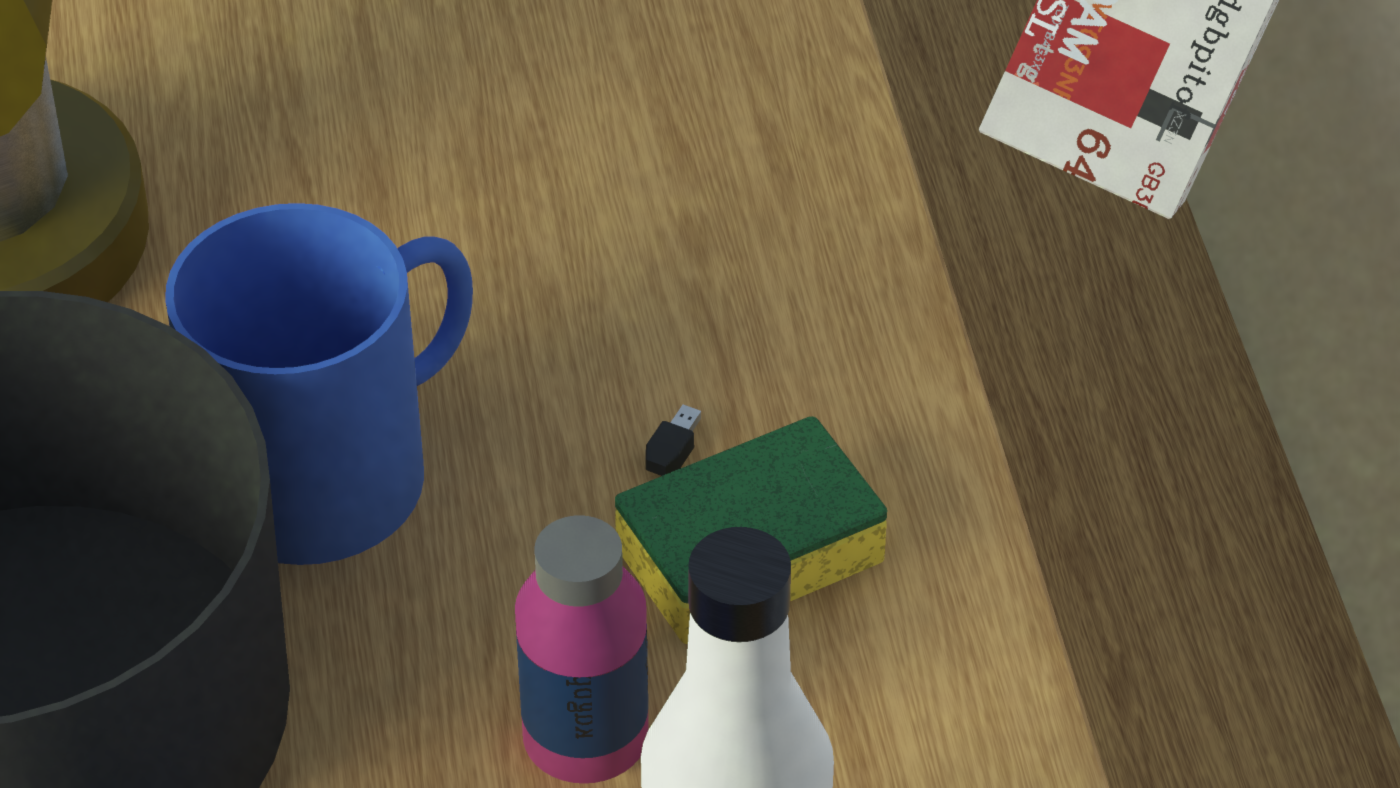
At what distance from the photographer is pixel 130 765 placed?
1.158m

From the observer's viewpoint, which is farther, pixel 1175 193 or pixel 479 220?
pixel 479 220

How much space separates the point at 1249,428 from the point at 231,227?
104.5cm

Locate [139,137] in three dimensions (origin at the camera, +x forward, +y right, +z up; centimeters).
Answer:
(147.6, -23.9, 10.9)

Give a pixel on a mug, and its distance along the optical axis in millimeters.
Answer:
[341, 404], 1255 millimeters

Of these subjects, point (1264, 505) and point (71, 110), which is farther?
point (1264, 505)

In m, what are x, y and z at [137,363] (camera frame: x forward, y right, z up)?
(1.258, -0.205, 0.011)

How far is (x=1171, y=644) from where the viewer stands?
207.1 centimetres

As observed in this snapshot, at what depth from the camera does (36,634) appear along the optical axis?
1.284 m

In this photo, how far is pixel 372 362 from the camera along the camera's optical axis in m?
1.252

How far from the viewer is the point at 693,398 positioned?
53.98 inches

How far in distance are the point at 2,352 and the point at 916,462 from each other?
35.2 cm

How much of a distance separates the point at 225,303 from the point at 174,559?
0.099 metres

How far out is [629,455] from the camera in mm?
1350

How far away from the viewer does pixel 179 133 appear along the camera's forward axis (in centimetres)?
147.7

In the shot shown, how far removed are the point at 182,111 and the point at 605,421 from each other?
259mm

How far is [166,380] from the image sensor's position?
1.256 meters

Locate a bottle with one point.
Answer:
(582,654)

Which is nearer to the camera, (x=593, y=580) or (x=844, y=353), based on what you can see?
(x=593, y=580)
